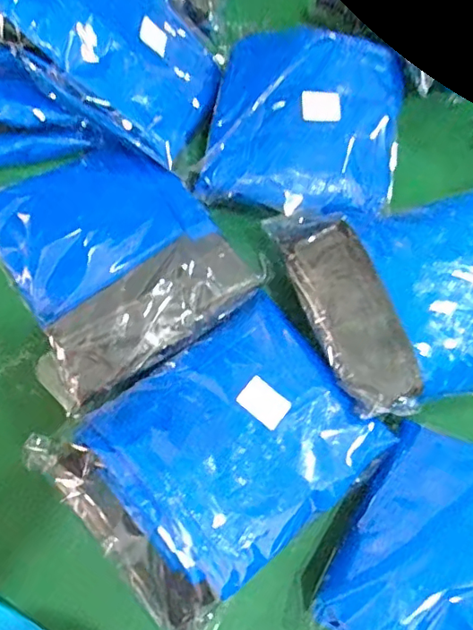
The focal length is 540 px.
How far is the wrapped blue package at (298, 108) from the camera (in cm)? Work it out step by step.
Edge pixels: (211, 119), (397, 119)
Actual size ≈ 19.8 cm
Apparent size = 397 − 211 = 186 px
Distance = focal length × actual size ÷ apparent size = 540 × 19.8 ÷ 186 = 57.5 cm
